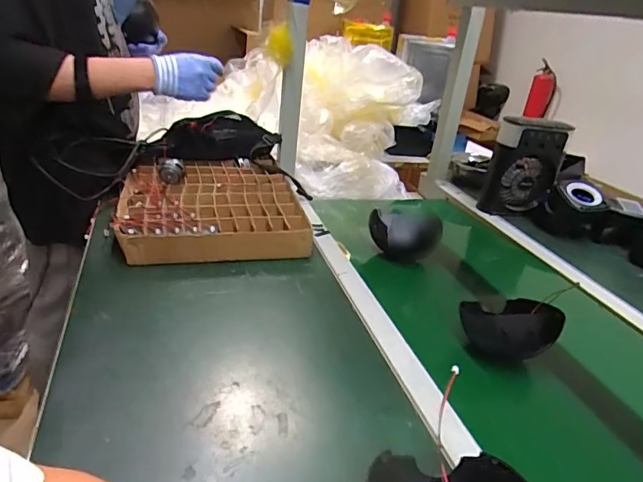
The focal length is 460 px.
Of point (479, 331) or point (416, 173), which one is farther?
point (416, 173)

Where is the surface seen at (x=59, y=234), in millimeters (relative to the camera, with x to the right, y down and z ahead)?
(-537, -13, 952)

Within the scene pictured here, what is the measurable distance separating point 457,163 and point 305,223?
2.180 feet

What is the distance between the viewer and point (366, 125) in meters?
1.314

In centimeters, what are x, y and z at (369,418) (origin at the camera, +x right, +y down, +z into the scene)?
(5.4, 19.6, 51.3)

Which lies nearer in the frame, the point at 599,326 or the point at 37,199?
the point at 37,199

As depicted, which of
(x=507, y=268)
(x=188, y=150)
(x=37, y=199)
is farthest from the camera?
(x=507, y=268)

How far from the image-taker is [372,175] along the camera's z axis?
121.6cm

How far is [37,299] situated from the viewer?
1.062 meters

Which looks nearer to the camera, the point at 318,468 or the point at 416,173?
the point at 318,468

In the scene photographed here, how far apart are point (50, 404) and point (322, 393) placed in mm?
293

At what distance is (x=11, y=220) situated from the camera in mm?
1279

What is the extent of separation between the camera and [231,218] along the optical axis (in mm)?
799

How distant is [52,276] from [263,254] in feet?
1.898

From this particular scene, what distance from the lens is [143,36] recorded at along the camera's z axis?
3.374ft

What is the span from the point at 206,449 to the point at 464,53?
1.105m

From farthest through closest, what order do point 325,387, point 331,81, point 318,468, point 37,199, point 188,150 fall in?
point 331,81, point 188,150, point 37,199, point 325,387, point 318,468

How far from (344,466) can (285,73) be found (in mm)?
839

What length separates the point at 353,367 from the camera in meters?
0.588

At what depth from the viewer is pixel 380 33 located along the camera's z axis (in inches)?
76.32

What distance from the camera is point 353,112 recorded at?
1372 mm

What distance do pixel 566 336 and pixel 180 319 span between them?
916 mm

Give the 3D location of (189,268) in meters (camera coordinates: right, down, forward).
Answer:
(-0.216, 0.044, 0.759)
